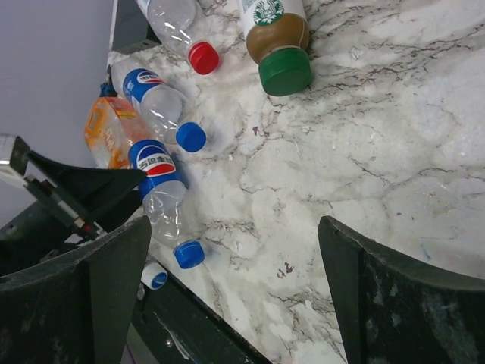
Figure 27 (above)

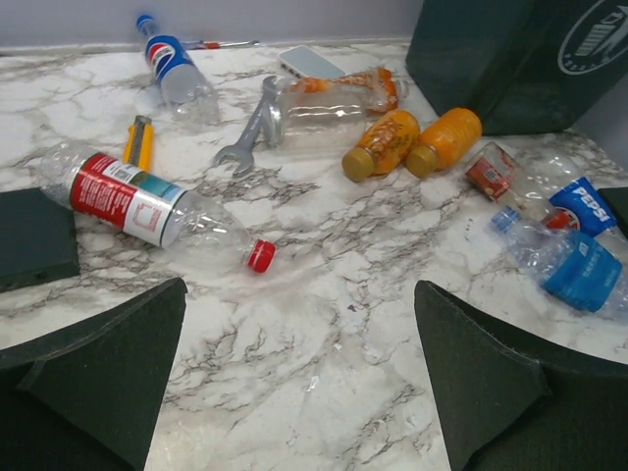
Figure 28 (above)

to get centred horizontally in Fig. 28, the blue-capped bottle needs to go right.
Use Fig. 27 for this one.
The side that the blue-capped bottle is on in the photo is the left.
